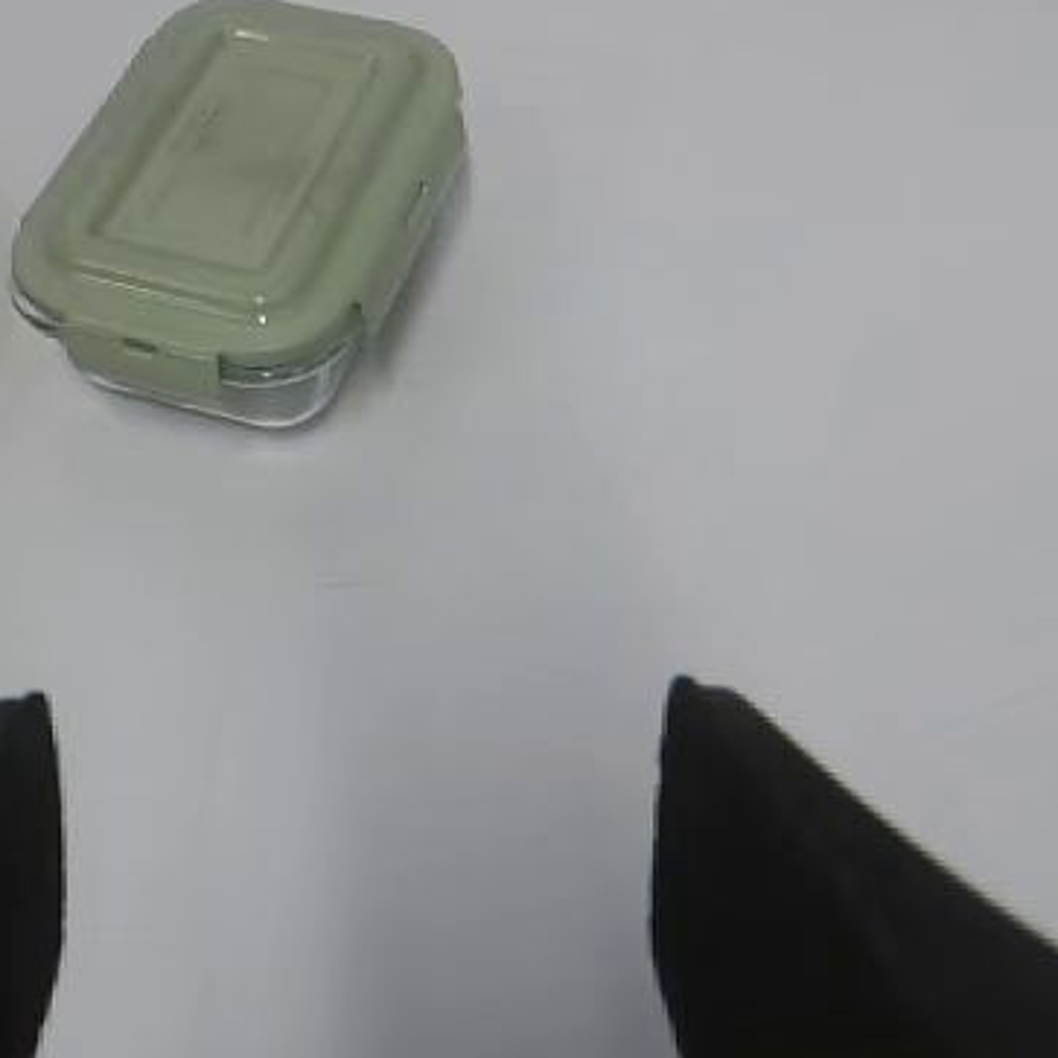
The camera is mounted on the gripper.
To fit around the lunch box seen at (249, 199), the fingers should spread 10.9 cm.
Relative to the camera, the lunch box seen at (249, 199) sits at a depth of 39.8 cm.
